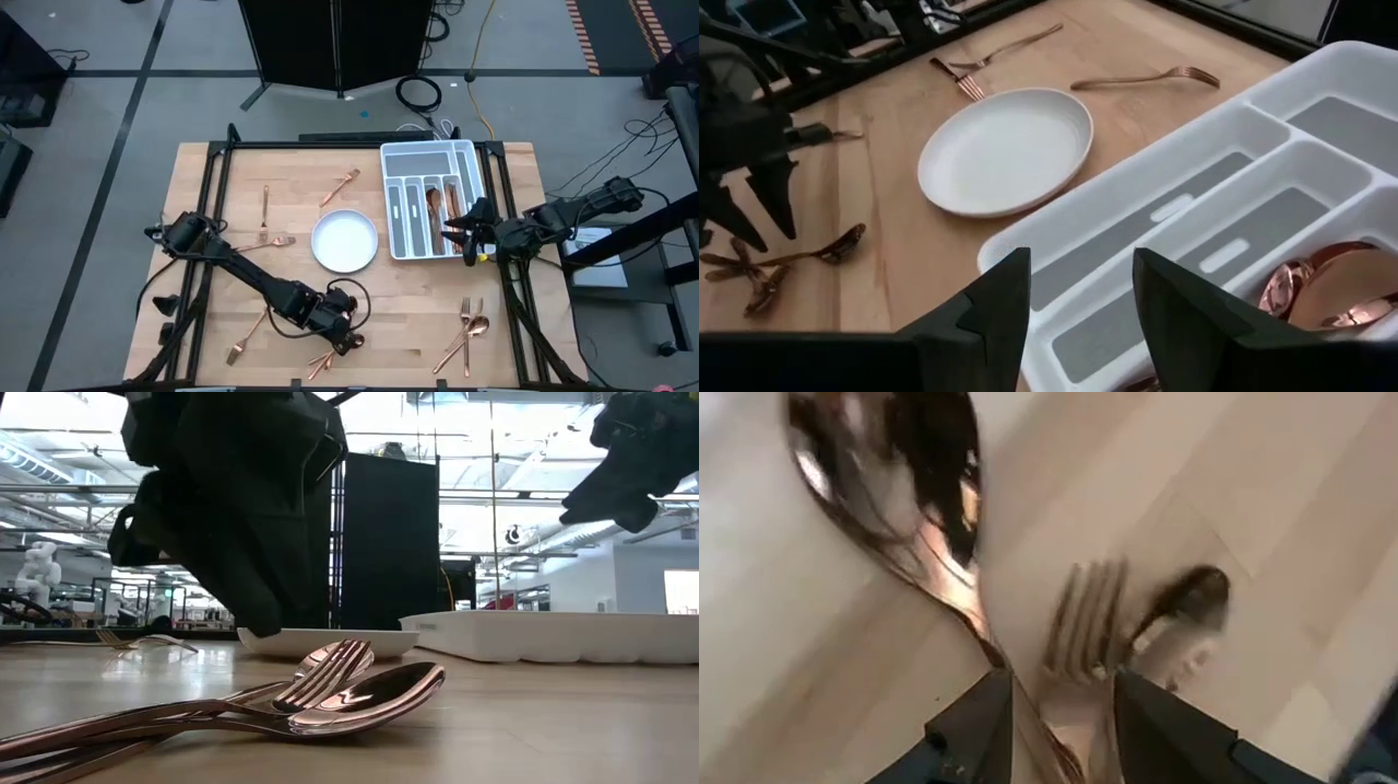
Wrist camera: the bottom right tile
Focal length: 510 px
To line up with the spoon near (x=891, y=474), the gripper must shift left.
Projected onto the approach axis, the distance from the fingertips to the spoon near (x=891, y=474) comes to 31 millimeters.
